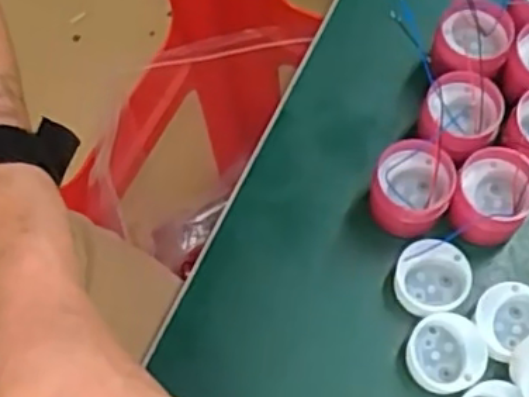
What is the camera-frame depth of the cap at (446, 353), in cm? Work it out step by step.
Edges: (404, 353), (488, 353)
Physical size across the view ≈ 3.0 cm
Size in pixels = 488 − 404 = 84 px
Focal length ≈ 810 px
Distance from the camera = focal length × physical size / size in pixels = 810 × 3.0 / 84 = 28.9 cm
